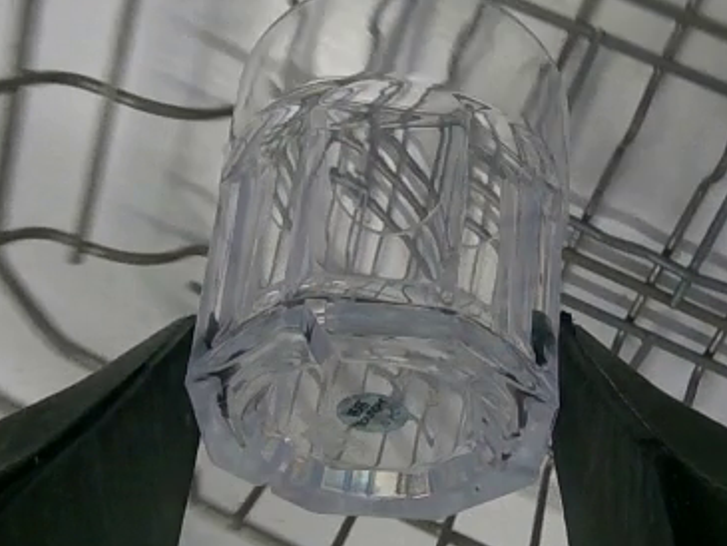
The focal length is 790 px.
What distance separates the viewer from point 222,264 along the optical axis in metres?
0.15

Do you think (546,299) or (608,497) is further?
(546,299)

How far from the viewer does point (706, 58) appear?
0.23m

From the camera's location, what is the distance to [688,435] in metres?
0.09

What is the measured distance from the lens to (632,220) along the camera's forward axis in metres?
0.25

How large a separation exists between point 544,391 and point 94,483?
0.08 m

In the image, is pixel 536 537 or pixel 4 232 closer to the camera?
pixel 536 537

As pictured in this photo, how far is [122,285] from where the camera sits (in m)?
0.34

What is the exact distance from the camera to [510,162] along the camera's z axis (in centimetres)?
14.9

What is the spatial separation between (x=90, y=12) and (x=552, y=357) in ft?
0.76

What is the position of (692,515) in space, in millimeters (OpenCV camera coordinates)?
(30, 22, 70)

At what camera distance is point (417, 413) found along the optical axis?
14.7 centimetres

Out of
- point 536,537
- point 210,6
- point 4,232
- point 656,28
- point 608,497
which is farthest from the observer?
point 4,232

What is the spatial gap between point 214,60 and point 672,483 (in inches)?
9.55

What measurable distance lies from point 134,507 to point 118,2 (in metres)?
0.23

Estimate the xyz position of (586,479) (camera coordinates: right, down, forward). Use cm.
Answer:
(3.2, 3.0, 11.2)

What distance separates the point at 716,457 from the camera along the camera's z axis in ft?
0.27

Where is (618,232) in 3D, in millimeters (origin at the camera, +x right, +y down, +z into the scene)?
(85, -14, 257)

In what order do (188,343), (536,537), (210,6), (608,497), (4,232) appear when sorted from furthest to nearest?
(4,232) > (536,537) > (210,6) > (188,343) > (608,497)

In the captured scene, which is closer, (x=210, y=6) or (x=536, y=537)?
(x=210, y=6)

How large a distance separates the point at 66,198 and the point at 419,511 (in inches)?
9.27

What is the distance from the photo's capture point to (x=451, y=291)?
0.14 meters

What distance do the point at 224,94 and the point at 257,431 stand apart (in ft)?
0.56
